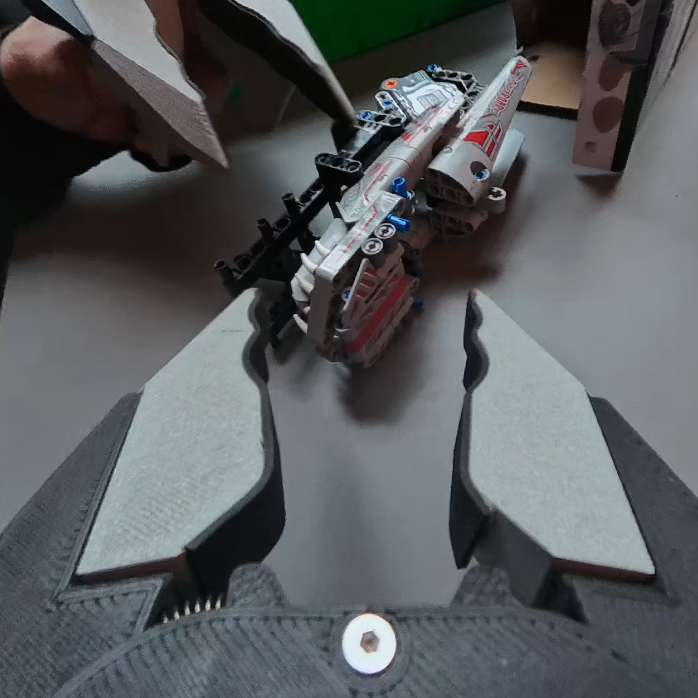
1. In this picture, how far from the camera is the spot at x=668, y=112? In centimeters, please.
23.2
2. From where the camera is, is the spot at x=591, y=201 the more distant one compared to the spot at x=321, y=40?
No
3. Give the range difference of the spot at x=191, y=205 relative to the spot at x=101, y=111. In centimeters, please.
5.5
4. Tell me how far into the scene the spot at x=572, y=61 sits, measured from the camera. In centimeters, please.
26.9
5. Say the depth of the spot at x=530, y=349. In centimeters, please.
10.4
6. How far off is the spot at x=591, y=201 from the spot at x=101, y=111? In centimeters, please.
25.5
